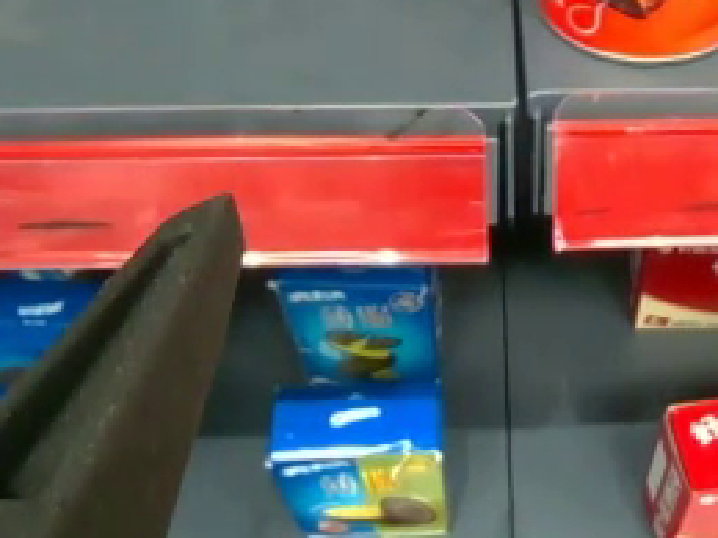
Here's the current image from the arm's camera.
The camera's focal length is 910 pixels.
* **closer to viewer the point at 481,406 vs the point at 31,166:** The point at 31,166.
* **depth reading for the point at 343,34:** 11.2 inches.
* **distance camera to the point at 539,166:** 10.4 inches.
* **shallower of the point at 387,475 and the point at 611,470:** The point at 387,475.
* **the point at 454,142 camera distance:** 10.1 inches.
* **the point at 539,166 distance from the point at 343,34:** 2.9 inches.
